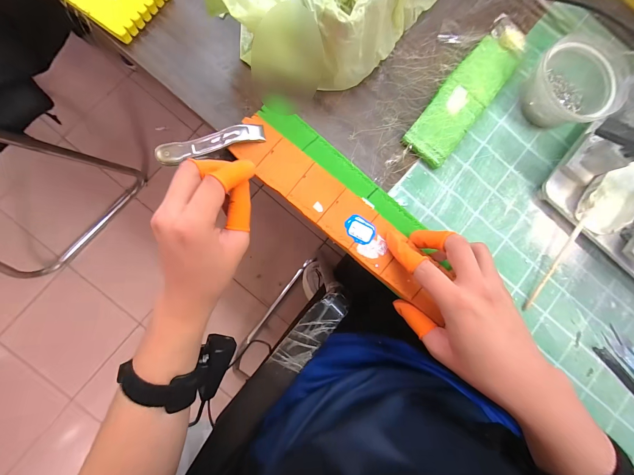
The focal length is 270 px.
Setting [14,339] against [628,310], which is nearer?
[628,310]

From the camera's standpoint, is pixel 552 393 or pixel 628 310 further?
pixel 628 310

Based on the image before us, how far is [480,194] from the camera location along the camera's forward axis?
1.105ft

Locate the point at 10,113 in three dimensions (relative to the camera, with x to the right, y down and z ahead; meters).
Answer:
(-0.544, -0.220, 0.487)

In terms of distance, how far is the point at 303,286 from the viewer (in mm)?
895

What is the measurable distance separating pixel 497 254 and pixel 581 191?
0.117m

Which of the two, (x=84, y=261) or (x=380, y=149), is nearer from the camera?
(x=380, y=149)

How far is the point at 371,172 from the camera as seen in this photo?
32.6 cm

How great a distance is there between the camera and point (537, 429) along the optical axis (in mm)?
222

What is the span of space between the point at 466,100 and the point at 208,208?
0.322 m

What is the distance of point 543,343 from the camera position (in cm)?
32.8

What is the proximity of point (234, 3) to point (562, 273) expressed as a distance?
17.86 inches

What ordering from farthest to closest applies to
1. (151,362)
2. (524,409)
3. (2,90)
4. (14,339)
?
1. (14,339)
2. (2,90)
3. (151,362)
4. (524,409)

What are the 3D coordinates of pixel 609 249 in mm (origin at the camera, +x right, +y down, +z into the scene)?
(346, 15, 324)

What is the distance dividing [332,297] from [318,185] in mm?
149

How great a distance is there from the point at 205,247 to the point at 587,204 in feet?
1.322

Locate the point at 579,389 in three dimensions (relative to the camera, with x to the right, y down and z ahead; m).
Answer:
(0.315, 0.183, 0.330)

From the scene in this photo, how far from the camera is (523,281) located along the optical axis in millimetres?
332

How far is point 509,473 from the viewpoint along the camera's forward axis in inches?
8.89

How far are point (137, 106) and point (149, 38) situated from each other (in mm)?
746

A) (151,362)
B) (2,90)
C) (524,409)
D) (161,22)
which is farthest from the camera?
(2,90)

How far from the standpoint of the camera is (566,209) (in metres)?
0.325

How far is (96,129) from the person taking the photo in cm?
96.9
